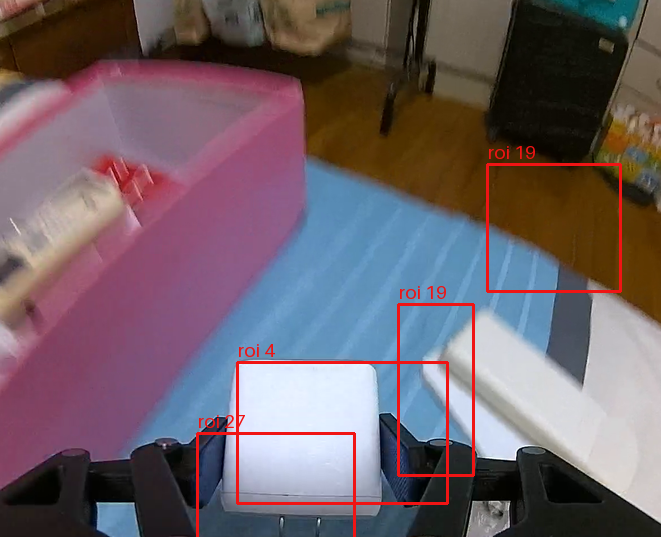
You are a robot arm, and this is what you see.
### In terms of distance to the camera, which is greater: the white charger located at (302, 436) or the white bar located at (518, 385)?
The white bar

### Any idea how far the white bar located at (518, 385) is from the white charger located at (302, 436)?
6.2 inches

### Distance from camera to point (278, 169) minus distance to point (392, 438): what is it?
5.3 inches

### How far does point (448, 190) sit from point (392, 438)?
42.5 inches

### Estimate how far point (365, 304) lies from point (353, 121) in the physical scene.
45.2 inches

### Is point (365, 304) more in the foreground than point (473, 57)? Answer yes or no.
Yes

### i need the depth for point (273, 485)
4.2 inches

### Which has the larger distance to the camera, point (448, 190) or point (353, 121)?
Point (353, 121)

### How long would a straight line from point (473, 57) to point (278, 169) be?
55.8 inches

